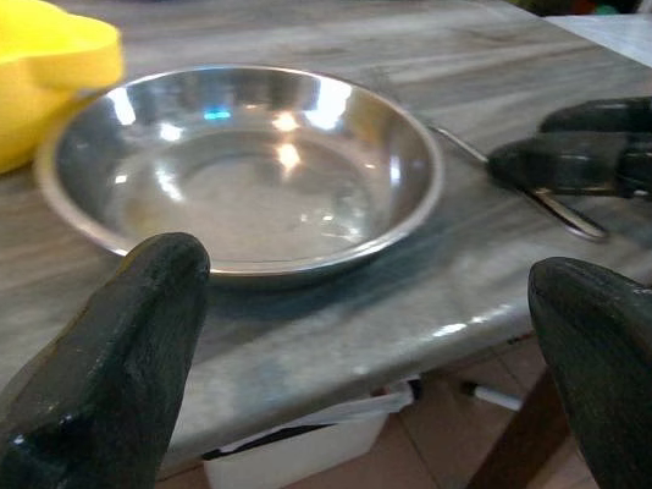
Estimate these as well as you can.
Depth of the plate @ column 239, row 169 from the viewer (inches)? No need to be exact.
From the lens, the plate @ column 239, row 169 is about 9 inches away.
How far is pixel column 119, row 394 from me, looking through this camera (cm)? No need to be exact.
Looking through the camera, pixel column 119, row 394 is about 6 centimetres away.
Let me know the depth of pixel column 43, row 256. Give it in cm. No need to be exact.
Pixel column 43, row 256 has a depth from the camera of 19 centimetres.
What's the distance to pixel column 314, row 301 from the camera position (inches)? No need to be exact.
The camera sees pixel column 314, row 301 at a depth of 7 inches.
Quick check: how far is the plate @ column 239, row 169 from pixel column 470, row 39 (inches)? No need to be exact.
The vector from the plate @ column 239, row 169 to pixel column 470, row 39 has a length of 12 inches.
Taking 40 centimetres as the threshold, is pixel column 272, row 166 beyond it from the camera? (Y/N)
N
